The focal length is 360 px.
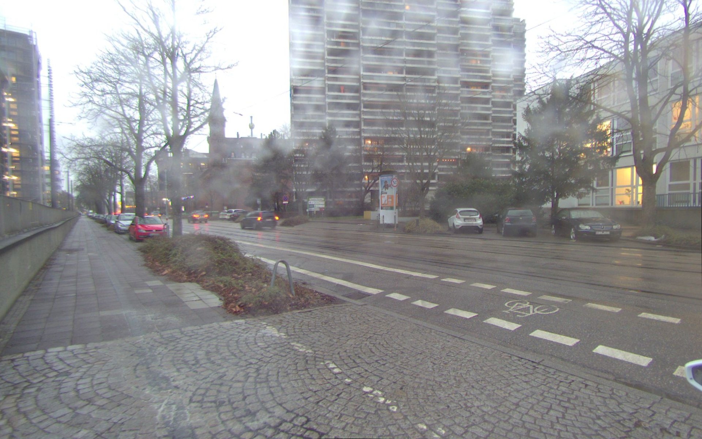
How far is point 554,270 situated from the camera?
26.4 feet

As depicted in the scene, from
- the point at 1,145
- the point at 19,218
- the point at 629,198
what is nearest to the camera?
the point at 19,218

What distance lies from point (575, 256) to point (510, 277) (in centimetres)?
390

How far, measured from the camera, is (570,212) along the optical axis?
731 inches

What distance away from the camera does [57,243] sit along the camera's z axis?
16.0 meters

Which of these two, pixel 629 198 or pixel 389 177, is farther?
pixel 629 198

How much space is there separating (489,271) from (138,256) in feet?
35.0

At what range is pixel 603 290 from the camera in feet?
20.9

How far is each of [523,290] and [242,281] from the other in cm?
561

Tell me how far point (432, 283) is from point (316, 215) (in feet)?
135

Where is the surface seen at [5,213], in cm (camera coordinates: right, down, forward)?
(-631, -15, 652)

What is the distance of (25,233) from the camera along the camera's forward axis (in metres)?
7.14

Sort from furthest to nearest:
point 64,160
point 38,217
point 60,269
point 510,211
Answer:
point 64,160, point 510,211, point 38,217, point 60,269

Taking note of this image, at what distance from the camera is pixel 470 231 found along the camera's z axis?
20.7 metres

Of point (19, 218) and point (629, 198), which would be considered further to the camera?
point (629, 198)

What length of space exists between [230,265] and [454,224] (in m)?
15.5

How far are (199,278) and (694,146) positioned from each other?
28.6 meters

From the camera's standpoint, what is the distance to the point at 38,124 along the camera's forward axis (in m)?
64.5

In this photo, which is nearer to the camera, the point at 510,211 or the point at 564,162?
the point at 510,211

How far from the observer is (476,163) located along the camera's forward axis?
1888 inches

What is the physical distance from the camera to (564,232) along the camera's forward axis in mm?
18241

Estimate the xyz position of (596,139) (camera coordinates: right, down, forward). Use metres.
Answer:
(14.09, -4.60, 20.93)

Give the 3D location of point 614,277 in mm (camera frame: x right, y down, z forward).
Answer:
(5182, 1059, 7165)
